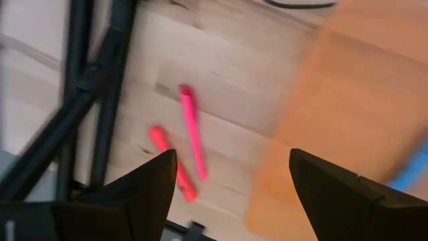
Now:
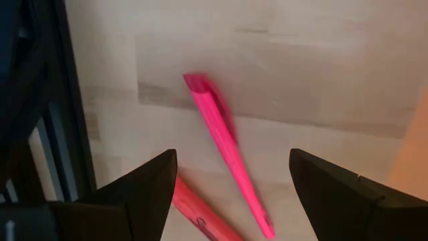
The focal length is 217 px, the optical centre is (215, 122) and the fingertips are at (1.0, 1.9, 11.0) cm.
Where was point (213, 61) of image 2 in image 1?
[194, 82]
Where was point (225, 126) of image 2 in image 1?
[193, 114]
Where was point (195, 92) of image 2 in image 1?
[182, 94]
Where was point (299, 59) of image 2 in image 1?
[232, 91]
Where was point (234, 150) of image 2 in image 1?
[194, 127]
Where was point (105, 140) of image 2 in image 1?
[129, 107]
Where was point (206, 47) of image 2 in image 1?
[193, 75]
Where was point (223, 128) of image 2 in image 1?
[191, 115]
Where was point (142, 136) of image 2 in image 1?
[149, 109]
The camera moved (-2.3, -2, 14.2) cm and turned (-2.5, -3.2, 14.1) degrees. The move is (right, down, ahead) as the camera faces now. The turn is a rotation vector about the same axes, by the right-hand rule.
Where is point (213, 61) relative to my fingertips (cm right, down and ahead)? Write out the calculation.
In image 1: (194, 82)
Lens distortion: small
Without the rotation = (194, 82) rotated by (2.5, 3.2, -14.1) degrees = (196, 77)
Shift in x = 196 - 213 = -17 px
Pixels from centre = 196 - 215 = -19 px
Depth = (focal length * move right - pixels from centre * move ahead) / shift = (217 * (-2.3) - (-19) * 14.2) / (-17) = (-499.1 - (-269.8)) / (-17) = -229.3 / (-17) = 13.5 cm
Right of the camera = (x - centre x) * depth / focal length = (213 - 215) * 13.5 / 217 = -0.1 cm
Down from the camera = (y - centre y) * depth / focal length = (61 - 122) * 13.5 / 217 = -3.8 cm
Offset = (right, down, depth) - fingertips = (-0.1, -3.8, 13.5) - (1.0, 1.9, 11.0) = (-1.1, -5.7, 2.5) cm
Between the fingers? no
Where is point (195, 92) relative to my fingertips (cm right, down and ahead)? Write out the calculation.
In image 1: (182, 94)
Lens distortion: small
Without the rotation = (182, 94) rotated by (2.5, 3.2, -14.1) degrees = (187, 92)
Shift in x = 187 - 195 = -8 px, too small to triangulate
Depth by eye ~ 12.6 cm
Right of the camera = (x - centre x) * depth / focal length = (195 - 215) * 12.6 / 217 = -1.2 cm
Down from the camera = (y - centre y) * depth / focal length = (92 - 122) * 12.6 / 217 = -1.7 cm
Offset = (right, down, depth) - fingertips = (-1.2, -1.7, 12.6) - (1.0, 1.9, 11.0) = (-2.2, -3.6, 1.6) cm
Between the fingers? no
